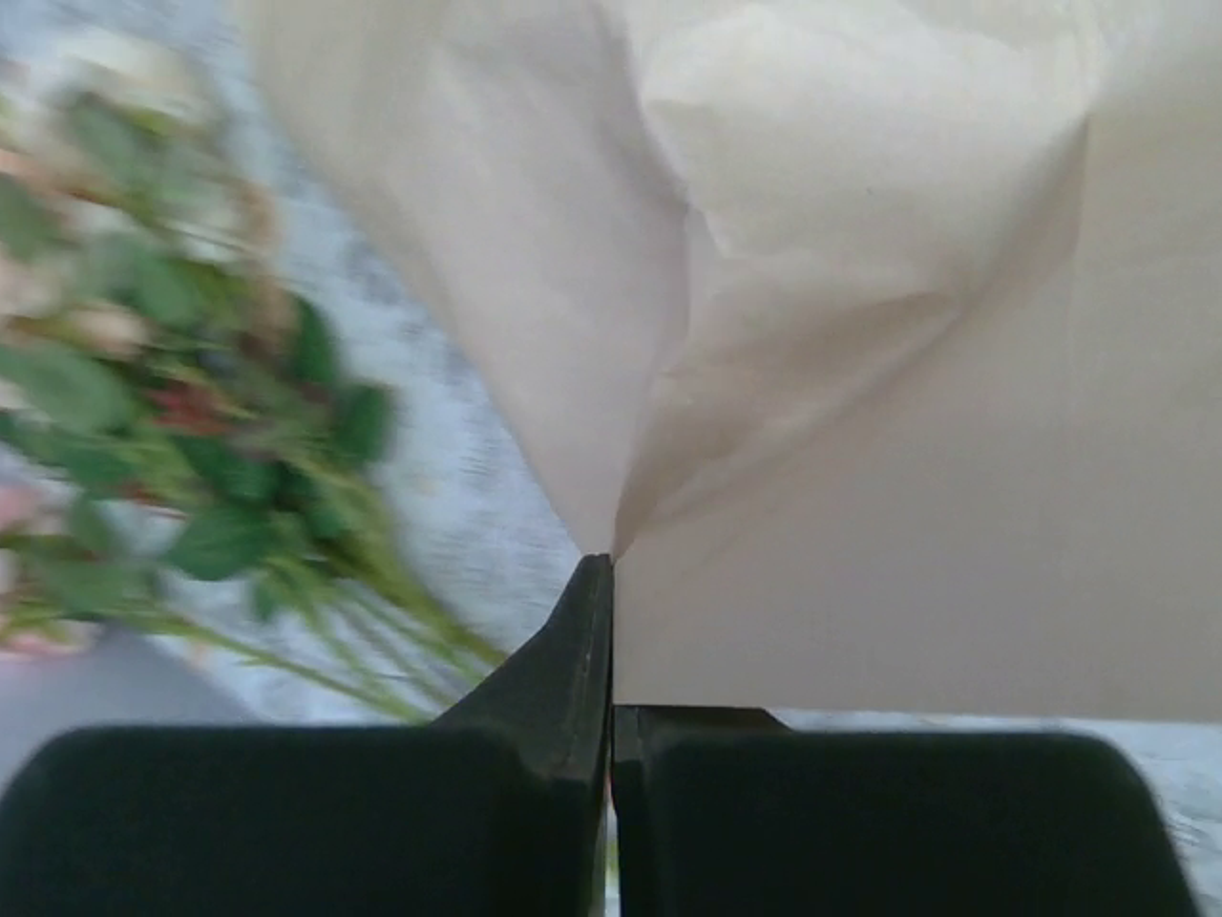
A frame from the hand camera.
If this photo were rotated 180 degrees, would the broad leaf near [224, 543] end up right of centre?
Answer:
Yes
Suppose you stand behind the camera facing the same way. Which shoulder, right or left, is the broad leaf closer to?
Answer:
Left
